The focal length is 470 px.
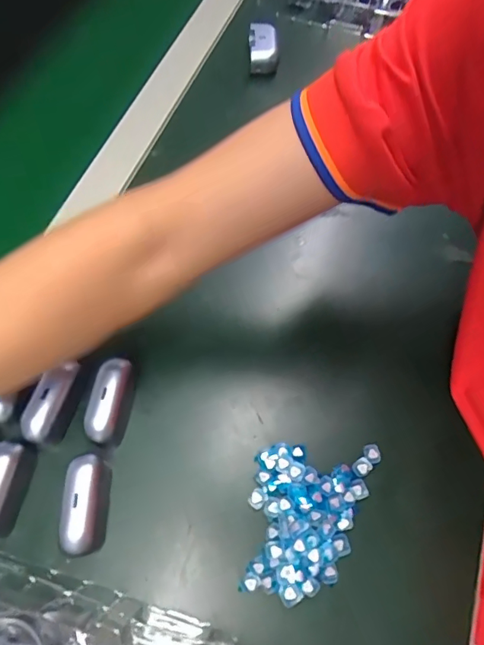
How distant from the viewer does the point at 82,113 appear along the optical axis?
103.2 centimetres

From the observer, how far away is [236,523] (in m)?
0.577

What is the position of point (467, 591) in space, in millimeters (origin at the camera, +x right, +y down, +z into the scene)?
(140, 167, 289)

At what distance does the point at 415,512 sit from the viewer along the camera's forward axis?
0.314 m

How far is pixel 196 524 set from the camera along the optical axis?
0.565 metres

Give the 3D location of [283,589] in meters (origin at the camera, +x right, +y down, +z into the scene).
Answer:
(0.026, 0.164, 0.286)

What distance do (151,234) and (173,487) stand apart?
41.2 cm

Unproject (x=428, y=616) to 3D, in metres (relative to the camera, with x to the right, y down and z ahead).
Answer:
(0.113, 0.179, 0.283)

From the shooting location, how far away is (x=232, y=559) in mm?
557

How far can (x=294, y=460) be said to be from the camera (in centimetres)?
31.6

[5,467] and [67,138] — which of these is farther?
[67,138]

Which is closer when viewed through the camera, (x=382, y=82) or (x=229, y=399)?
(x=382, y=82)

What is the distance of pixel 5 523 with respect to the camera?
0.290 meters

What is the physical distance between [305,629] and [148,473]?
313 millimetres

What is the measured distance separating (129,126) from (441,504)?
0.430 m

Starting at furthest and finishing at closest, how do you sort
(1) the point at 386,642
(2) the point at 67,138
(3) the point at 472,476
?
(2) the point at 67,138 > (3) the point at 472,476 > (1) the point at 386,642

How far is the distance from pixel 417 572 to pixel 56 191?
40.20 inches

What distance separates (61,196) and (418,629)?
104.1 centimetres

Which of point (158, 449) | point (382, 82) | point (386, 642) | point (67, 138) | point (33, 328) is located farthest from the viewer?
point (67, 138)

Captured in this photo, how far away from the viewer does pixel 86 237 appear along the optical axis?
0.781ft

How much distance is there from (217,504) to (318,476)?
11.99 inches

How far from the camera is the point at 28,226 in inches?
41.69

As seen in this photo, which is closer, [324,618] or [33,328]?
[33,328]
